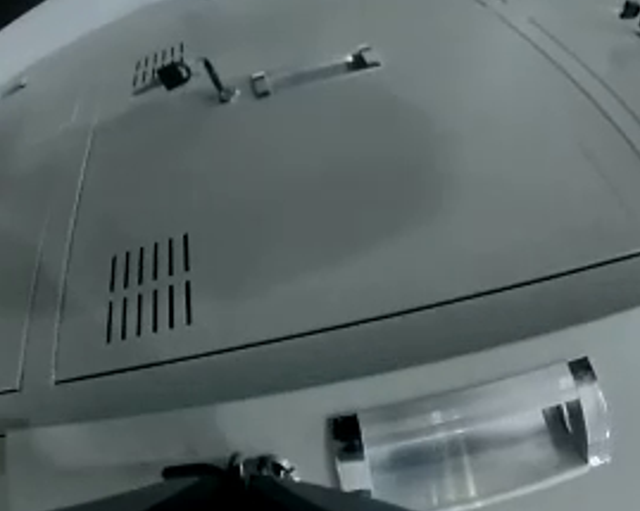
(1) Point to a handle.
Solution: (465, 431)
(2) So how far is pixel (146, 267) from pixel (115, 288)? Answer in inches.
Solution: 1.0 inches
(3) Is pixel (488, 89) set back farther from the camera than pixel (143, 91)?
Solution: no
